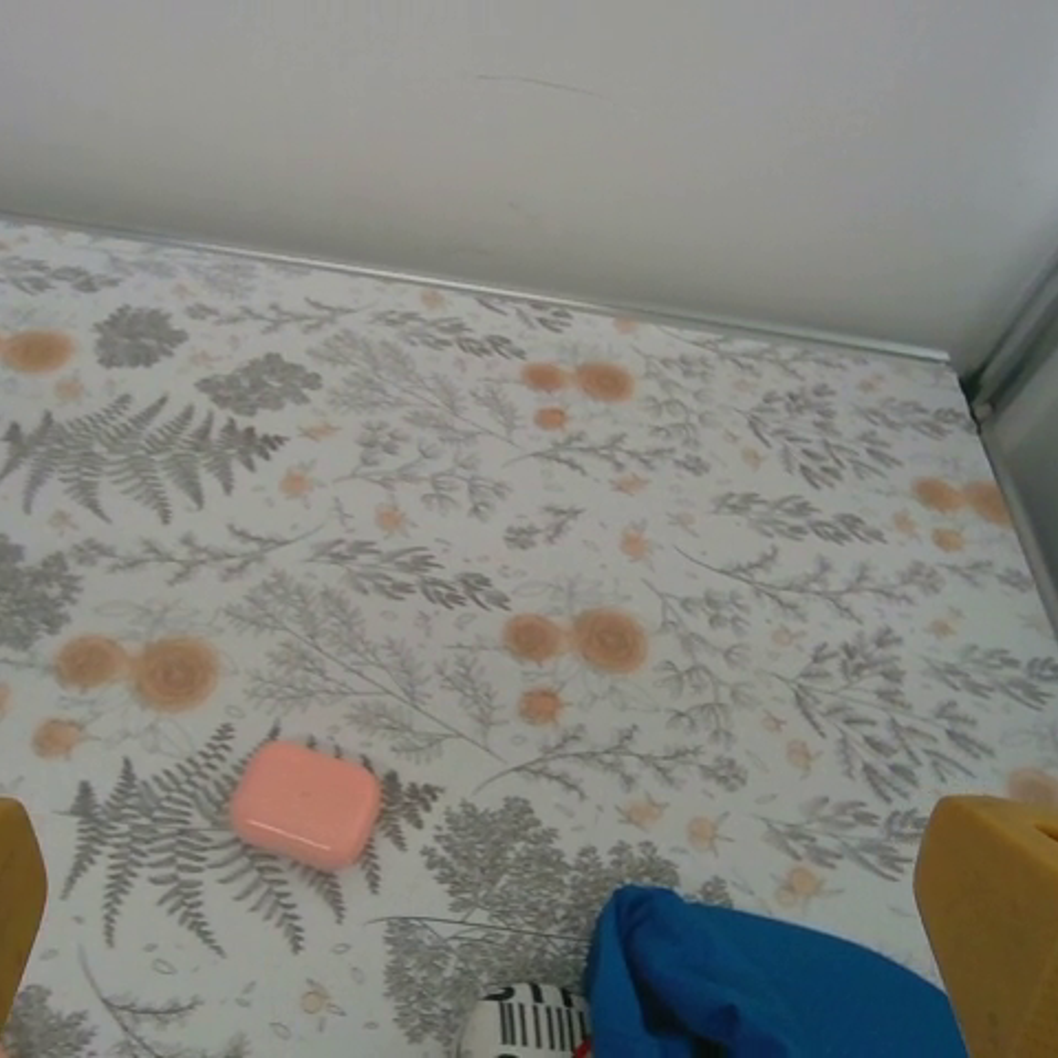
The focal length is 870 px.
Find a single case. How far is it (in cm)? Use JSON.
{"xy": [307, 805], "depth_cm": 35.9}
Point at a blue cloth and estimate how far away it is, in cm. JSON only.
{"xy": [759, 979], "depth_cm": 32.1}
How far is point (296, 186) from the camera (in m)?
0.64
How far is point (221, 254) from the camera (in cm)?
61.9
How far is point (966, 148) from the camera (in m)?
0.57
